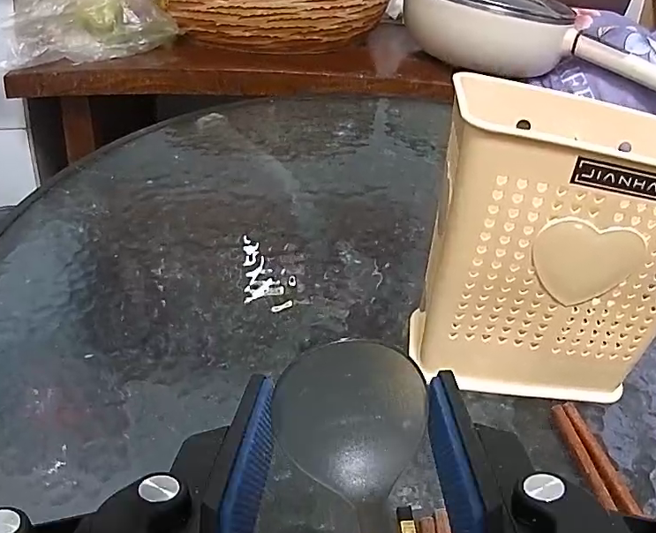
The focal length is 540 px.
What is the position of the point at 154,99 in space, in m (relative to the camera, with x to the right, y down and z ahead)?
(-0.296, -0.280, 0.852)

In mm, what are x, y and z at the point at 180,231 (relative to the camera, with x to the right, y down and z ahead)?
(-111, -26, 397)

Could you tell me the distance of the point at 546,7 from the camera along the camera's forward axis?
0.722m

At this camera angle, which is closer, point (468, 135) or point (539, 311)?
point (468, 135)

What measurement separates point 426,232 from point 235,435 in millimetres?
343

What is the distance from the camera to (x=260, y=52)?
74.4 centimetres

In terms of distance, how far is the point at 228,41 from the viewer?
0.733 metres

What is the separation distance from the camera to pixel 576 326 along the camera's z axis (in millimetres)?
258

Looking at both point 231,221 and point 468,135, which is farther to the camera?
point 231,221

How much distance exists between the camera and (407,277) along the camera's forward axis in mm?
375

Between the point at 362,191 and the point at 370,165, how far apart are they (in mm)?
50

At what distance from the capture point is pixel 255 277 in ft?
1.186

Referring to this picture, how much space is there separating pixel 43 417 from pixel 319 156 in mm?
348

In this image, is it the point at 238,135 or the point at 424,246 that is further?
the point at 238,135

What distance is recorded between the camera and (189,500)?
78 mm

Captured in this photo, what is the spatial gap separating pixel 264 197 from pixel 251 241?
0.066 m

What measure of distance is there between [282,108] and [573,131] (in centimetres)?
40.1

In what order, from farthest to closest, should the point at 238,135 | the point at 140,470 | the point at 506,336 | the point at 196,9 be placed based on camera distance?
the point at 196,9 → the point at 238,135 → the point at 506,336 → the point at 140,470

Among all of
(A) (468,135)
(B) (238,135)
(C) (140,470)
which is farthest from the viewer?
(B) (238,135)

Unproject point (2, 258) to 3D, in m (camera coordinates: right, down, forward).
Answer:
(-0.241, -0.004, 0.348)

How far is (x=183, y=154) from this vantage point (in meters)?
0.495

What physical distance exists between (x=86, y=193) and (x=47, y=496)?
278mm

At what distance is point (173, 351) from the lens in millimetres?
302
